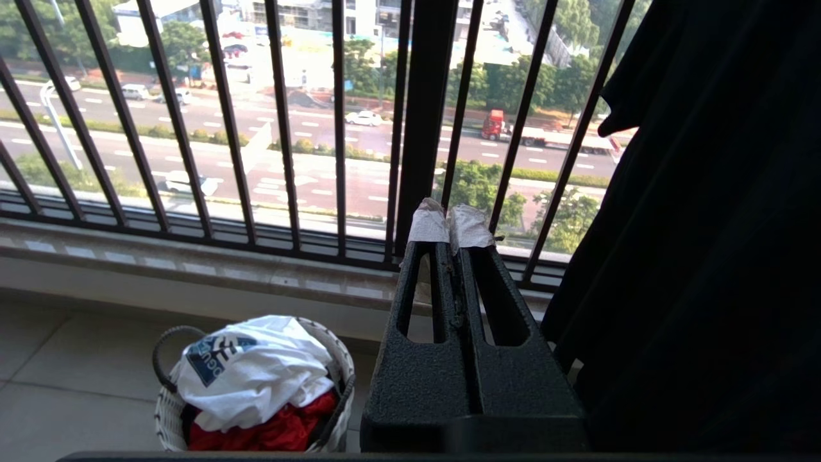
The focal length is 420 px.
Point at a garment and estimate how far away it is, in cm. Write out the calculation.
Pixel: (256, 373)
Opposite edges: (234, 325), (271, 416)
Apparent size = sqrt((271 - 234)^2 + (416 - 325)^2) = 98 px
Real size: about 19.6 cm
Distance = focal length * real size / apparent size = 420 * 19.6 / 98 = 84.0 cm
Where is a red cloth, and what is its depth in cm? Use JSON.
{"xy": [269, 434], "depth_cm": 75.1}
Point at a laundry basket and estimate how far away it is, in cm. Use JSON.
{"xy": [168, 417], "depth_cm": 81.3}
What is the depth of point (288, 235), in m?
1.197
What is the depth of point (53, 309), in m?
1.324
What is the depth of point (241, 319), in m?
1.283
